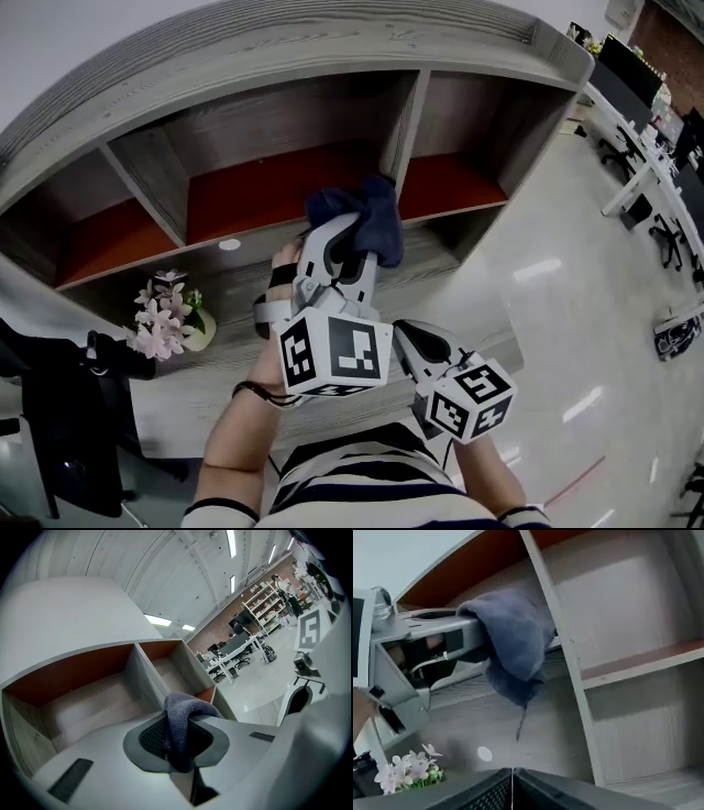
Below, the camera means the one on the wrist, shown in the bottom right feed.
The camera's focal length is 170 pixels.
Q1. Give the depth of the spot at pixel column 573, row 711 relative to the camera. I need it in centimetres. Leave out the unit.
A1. 35.3

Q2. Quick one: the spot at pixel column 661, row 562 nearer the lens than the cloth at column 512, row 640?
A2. No

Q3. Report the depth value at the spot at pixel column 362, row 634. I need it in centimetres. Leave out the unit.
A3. 8.2

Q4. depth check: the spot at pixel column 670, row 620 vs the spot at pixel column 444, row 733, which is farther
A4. spot at pixel column 444, row 733

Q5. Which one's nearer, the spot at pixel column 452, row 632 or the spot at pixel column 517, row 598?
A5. spot at pixel column 452, row 632

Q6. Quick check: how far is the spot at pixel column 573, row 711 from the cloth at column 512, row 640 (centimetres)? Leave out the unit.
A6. 24.9

